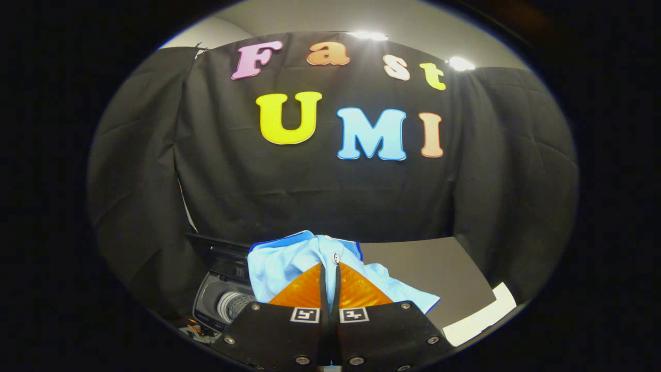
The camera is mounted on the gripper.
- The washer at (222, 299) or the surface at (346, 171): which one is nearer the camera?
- The washer at (222, 299).
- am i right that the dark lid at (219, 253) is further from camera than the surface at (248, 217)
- No.
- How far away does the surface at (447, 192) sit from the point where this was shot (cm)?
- Approx. 93.1 cm.
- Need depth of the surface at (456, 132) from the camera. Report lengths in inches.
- Approx. 32.2 in.
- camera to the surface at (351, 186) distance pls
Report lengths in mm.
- Approx. 866 mm.
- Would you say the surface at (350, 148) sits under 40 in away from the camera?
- Yes.
